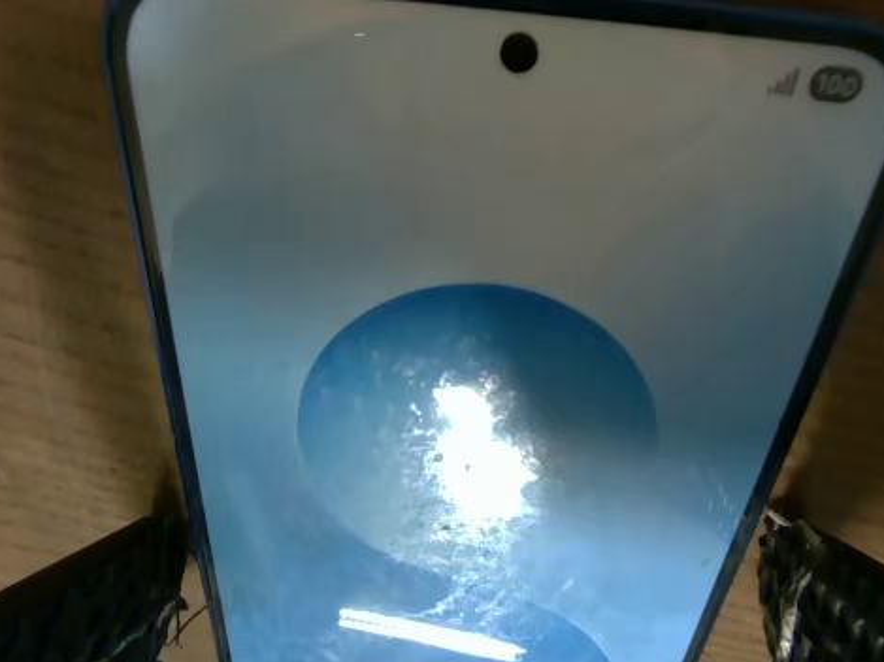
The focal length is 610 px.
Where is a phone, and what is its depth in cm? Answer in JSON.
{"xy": [509, 210], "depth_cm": 6.6}
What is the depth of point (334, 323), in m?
0.073
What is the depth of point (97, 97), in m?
0.063
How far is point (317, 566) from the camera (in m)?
0.091
